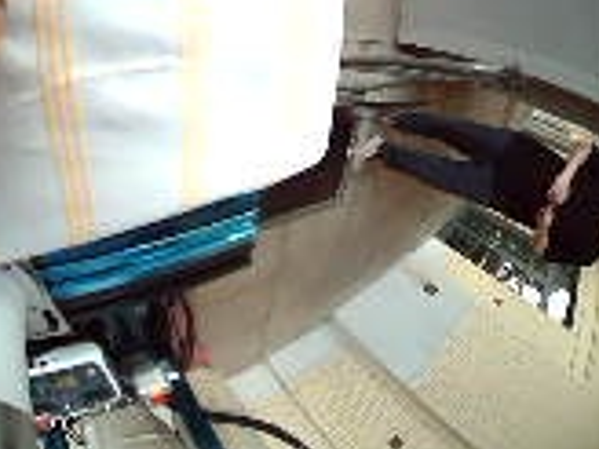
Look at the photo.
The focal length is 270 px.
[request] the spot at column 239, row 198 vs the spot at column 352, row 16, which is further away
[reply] spot at column 352, row 16
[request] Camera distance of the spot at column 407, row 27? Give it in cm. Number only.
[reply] 124.4
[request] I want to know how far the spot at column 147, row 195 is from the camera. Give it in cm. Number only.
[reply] 13.4
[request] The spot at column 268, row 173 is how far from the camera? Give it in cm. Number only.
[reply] 18.3
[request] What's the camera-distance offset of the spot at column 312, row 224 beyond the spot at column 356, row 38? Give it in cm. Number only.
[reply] 63.1
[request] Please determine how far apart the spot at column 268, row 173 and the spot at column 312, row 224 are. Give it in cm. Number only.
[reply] 158.3
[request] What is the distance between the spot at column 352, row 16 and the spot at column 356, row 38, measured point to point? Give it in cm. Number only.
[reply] 11.4
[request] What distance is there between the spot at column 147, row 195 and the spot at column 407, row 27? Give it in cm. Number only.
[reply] 166.9
